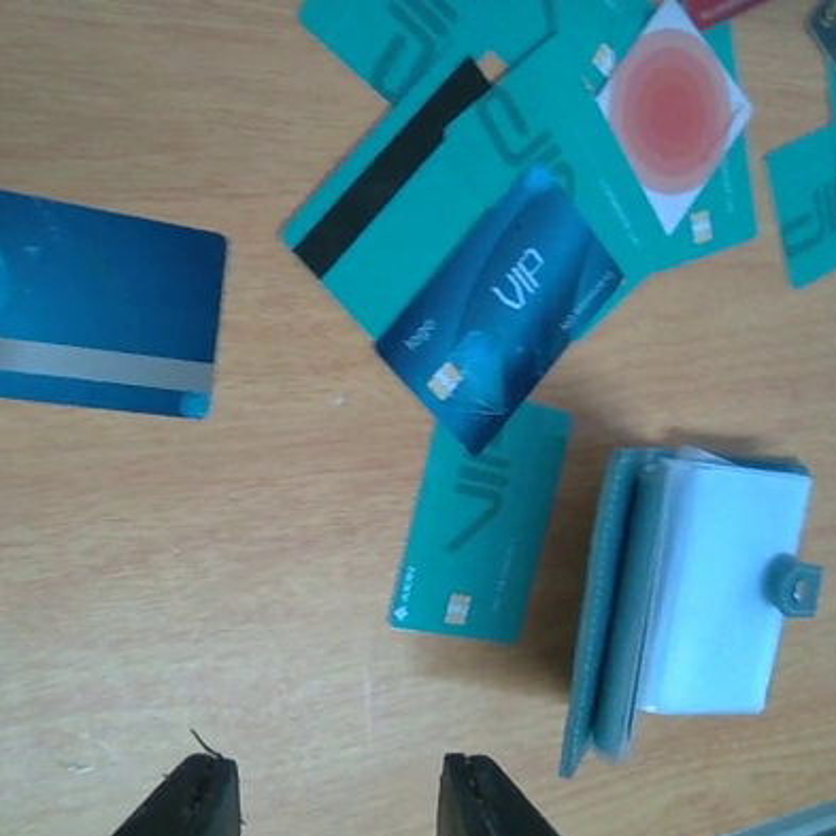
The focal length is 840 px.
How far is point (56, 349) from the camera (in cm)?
22.8
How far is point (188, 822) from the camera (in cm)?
7.6
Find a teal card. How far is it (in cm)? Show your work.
Pixel: (483, 509)
Opposite edges: (452, 635), (504, 427)
Size in the image = √((504 - 452)² + (635 - 427)²) = 214 px
True size ≈ 7.5 cm
Distance = focal length · true size / size in the image = 840 · 7.5 / 214 = 29.4 cm
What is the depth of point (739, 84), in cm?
29.9
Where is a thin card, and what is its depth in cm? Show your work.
Pixel: (30, 298)
Opposite edges: (45, 400), (65, 205)
Size in the image = √((65 - 45)² + (400 - 205)²) = 196 px
True size ≈ 5.3 cm
Distance = focal length · true size / size in the image = 840 · 5.3 / 196 = 22.7 cm
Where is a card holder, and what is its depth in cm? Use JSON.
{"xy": [626, 537], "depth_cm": 26.7}
